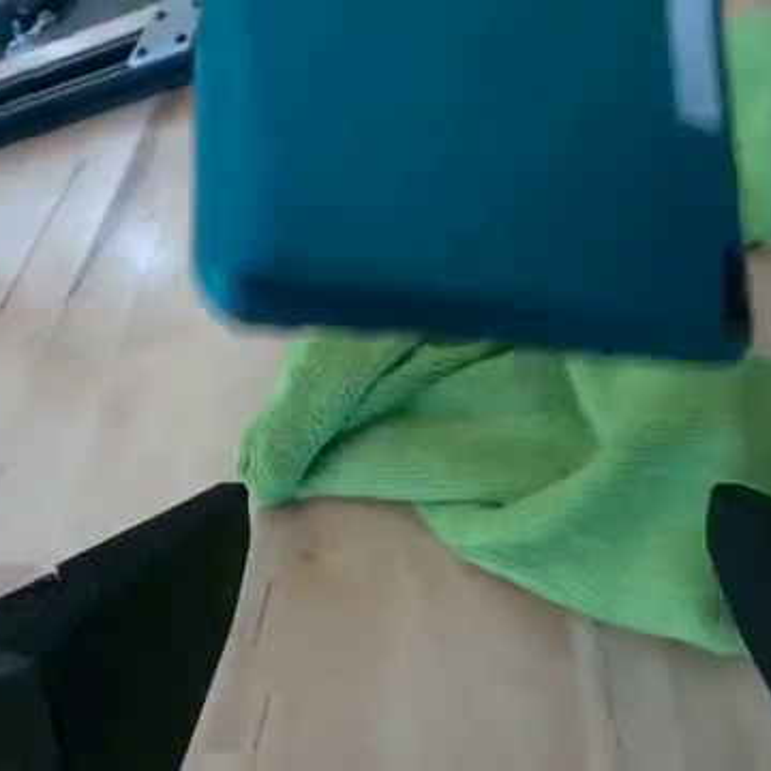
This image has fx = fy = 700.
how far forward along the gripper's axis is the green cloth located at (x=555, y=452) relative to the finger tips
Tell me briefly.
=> Close to 8.2 cm.
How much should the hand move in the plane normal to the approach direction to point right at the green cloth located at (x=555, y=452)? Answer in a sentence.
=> You'd move 2.9 cm to the right and 2.7 cm down.
